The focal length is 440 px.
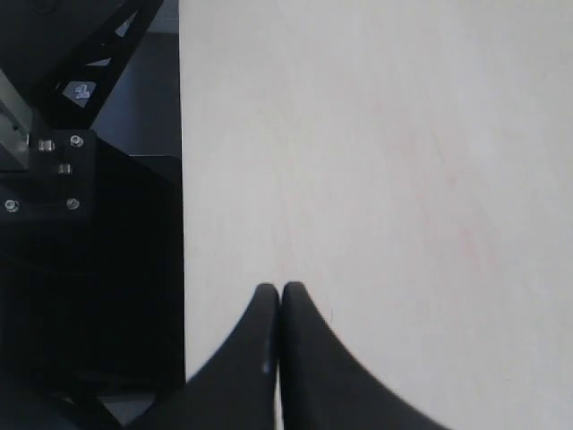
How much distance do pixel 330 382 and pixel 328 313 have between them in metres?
0.295

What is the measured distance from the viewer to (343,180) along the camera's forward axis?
402 mm

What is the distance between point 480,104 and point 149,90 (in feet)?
2.726

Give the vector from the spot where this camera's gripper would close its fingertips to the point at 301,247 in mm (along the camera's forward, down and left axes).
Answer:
(255, 11, -14)

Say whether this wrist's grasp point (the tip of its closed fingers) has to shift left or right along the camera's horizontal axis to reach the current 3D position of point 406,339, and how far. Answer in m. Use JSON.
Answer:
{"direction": "right", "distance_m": 0.099}

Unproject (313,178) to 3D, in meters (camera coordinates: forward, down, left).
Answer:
(0.399, -0.017, -0.026)

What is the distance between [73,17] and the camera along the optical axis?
0.426 m

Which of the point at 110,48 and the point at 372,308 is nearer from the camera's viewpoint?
the point at 372,308

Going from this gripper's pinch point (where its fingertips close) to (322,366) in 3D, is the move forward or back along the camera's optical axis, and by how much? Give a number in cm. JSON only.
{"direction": "back", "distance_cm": 4.3}

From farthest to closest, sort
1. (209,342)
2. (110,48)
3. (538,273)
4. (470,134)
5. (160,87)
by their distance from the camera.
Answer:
1. (160,87)
2. (110,48)
3. (470,134)
4. (538,273)
5. (209,342)

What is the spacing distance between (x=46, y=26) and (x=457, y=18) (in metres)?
0.424

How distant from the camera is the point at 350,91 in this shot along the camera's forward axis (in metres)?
0.438

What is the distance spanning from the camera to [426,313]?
36.9cm

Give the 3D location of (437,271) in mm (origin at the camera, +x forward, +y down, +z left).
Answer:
(383, 64, -131)

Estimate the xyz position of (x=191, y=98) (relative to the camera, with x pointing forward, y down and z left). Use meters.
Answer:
(0.412, -0.092, 0.088)

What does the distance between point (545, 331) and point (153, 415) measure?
406 millimetres

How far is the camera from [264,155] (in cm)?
40.1

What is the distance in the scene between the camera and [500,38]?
1.615 ft

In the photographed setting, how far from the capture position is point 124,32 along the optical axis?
49.4cm

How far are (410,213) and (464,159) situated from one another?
84 millimetres

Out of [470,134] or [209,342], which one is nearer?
[209,342]

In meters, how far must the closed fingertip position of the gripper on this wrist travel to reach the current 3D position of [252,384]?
0.050

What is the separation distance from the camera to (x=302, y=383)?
0.072m

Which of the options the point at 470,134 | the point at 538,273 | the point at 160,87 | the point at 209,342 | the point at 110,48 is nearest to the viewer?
the point at 209,342

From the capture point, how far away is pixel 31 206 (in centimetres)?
35.1

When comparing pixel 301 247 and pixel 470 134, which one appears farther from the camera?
pixel 470 134
